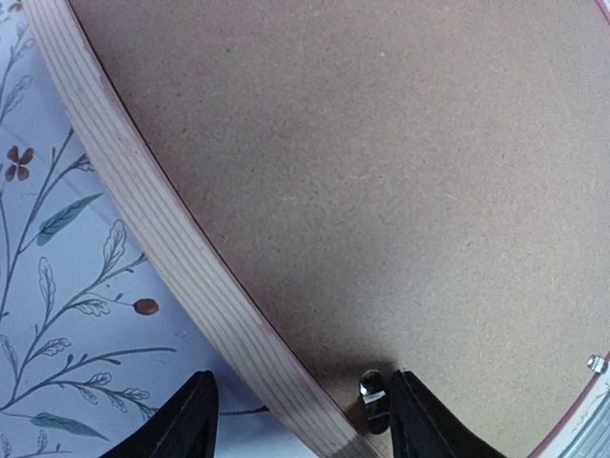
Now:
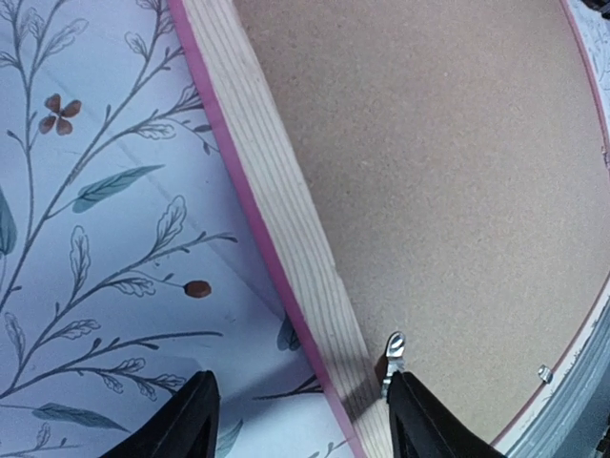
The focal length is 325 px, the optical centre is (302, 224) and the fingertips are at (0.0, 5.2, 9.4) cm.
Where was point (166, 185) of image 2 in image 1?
[106, 211]
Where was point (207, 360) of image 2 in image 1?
[165, 375]
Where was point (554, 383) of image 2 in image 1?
[608, 374]
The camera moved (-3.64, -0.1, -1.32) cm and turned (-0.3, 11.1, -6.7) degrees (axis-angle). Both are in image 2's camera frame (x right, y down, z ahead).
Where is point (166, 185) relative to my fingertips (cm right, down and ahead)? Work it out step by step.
In image 1: (106, 211)
Lens distortion: too large to triangulate
Depth ≈ 8.9 cm
Right of the camera ≈ -4.0 cm
Down from the camera ≈ -1.1 cm
From the fingertips = (right, down, depth) − fingertips = (-4.0, -1.1, 8.9) − (0.0, 5.2, 9.4) = (-4.0, -6.3, -0.5) cm
Would closing now pinch that exact spot? no
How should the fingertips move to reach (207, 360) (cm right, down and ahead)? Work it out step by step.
In image 1: (165, 375)
Lens distortion: too large to triangulate
Depth ≈ 9.5 cm
Right of the camera ≈ -3.0 cm
Down from the camera ≈ 4.3 cm
From the fingertips = (right, down, depth) − fingertips = (-3.0, 4.3, 9.5) − (0.0, 5.2, 9.4) = (-3.0, -0.9, 0.1) cm
Would closing now pinch that exact spot? maybe
